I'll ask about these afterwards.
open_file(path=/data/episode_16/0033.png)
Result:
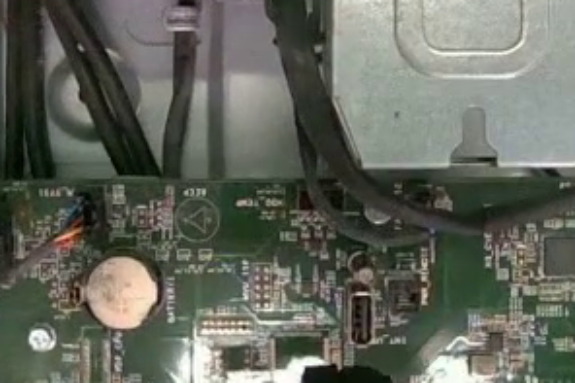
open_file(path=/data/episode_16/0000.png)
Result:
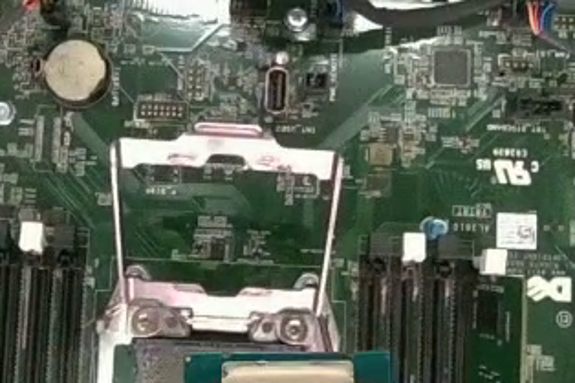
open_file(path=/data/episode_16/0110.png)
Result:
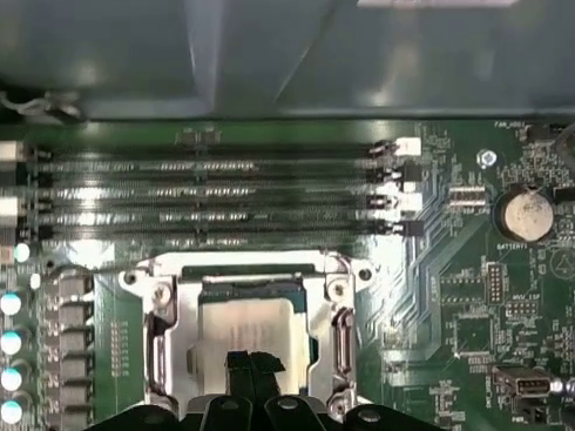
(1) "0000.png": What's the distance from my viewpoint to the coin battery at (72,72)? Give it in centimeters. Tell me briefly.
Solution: 23.3 centimetres or so.
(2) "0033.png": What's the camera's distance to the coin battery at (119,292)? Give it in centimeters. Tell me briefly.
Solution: Around 20.9 centimetres.
